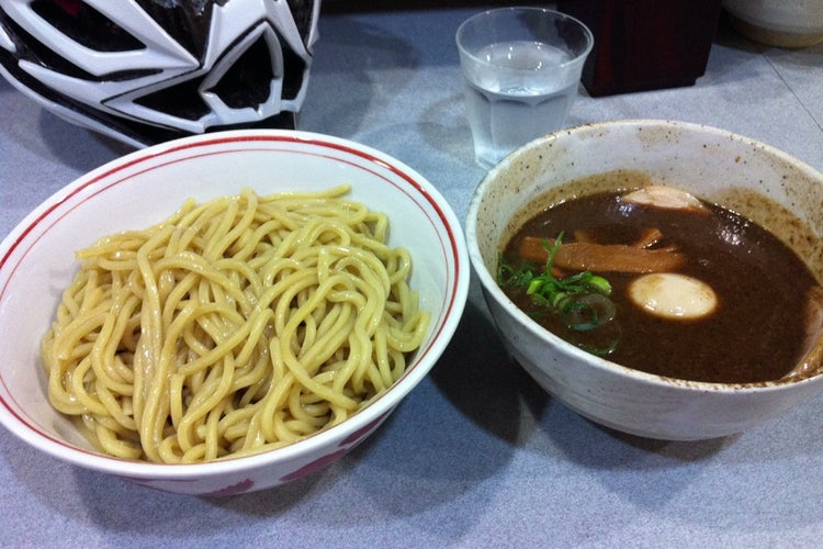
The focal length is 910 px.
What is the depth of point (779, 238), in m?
0.42
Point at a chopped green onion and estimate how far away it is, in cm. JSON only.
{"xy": [565, 294], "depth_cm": 39.7}
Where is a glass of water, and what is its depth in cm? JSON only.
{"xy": [519, 75], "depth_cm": 50.0}
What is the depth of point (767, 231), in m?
0.42
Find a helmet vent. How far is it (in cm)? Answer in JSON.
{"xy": [247, 78], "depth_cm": 49.2}
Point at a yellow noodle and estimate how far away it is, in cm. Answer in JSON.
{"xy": [233, 325], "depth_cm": 39.1}
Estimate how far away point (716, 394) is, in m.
0.32
